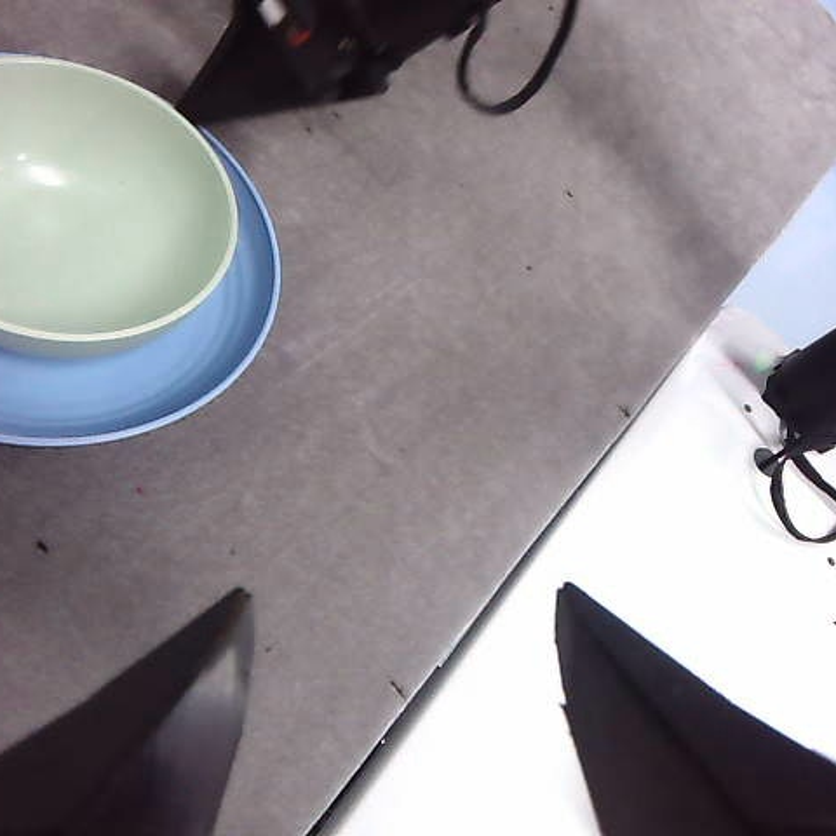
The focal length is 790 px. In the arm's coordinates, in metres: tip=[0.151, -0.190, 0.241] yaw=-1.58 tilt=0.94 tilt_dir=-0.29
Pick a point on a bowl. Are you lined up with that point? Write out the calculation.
Bowl: pixel (42, 195)
Spot straight below the gripper: (208, 776)
Gap right in the picture ≈ -0.109 m
Gap up in the picture ≈ 0.240 m
Picture right, in the arm's axes = (cos(yaw), sin(yaw)) = (cos(-1.58), sin(-1.58)) = (-0.009, -1.000)
Picture up, in the arm's axes = (-sin(yaw), cos(yaw)) = (1.000, -0.009)
Move = gap right * picture right + gap up * picture up = -0.109 * (-0.009, -1.000) + 0.240 * (1.000, -0.009) = (0.241, 0.107) m
Target = tip + move = (0.151, -0.190) + (0.241, 0.107) = (0.392, -0.083) m
Length of the move = sqrt(0.241^2 + 0.107^2) = 0.264 m
Lined up (within 0.02 m)? 0.264 >= 0.02, so no
